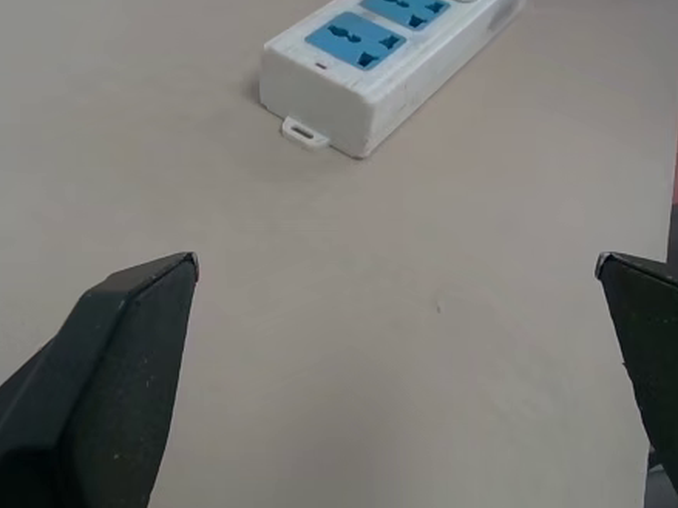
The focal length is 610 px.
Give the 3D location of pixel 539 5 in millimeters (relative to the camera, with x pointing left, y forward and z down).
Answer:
(-117, 349, -146)

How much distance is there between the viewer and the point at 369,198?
0.241m

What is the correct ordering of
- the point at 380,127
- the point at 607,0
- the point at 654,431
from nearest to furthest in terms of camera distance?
the point at 654,431 < the point at 380,127 < the point at 607,0

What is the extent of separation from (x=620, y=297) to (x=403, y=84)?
17.3 centimetres

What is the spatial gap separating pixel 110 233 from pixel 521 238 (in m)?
0.152

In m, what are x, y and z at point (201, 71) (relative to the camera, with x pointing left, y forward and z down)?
(0.063, 0.276, -0.084)

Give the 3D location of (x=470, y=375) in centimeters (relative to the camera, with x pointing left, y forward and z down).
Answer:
(-4.2, 19.6, 3.9)

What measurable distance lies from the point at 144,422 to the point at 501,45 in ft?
0.971

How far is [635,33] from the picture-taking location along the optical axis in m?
0.343

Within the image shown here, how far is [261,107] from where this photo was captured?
0.266 metres

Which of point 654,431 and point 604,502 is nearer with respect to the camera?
point 654,431

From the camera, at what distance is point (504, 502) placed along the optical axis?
0.566 ft

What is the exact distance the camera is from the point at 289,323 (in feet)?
0.658

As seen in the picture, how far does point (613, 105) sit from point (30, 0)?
29.4 centimetres

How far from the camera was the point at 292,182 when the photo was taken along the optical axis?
0.792ft

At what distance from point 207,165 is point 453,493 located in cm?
14.9

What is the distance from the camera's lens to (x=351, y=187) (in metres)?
0.243

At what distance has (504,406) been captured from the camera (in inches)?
7.52

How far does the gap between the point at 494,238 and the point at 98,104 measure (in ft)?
0.565

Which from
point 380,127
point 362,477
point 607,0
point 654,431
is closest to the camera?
point 654,431

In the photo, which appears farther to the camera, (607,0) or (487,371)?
(607,0)

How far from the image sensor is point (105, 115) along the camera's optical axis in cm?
25.0
